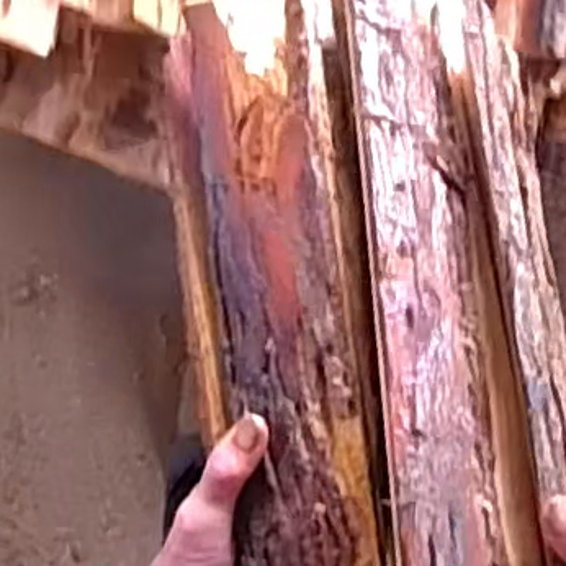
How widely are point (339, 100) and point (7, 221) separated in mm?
840

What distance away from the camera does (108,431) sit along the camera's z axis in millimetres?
1313

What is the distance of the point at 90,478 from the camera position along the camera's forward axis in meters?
1.307

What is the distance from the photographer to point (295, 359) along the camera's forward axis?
50.2 cm

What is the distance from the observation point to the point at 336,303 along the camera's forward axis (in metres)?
0.504

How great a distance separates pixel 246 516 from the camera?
502mm

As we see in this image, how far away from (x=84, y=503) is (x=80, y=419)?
0.105 metres

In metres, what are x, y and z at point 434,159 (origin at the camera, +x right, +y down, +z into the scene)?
(0.079, -0.064, 0.531)

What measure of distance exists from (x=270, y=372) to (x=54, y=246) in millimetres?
863

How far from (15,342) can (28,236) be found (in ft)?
0.435

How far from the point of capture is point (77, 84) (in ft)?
3.023

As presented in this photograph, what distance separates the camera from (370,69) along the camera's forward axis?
53.3cm

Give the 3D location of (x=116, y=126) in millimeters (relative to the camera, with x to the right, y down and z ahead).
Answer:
(-138, -131, 912)

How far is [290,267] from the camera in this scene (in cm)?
51.5

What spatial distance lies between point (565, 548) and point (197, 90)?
0.310 metres

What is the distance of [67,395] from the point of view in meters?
1.313

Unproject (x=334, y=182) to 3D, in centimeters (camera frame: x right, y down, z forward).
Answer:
(2.7, -5.1, 53.1)

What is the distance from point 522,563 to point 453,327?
12.0cm
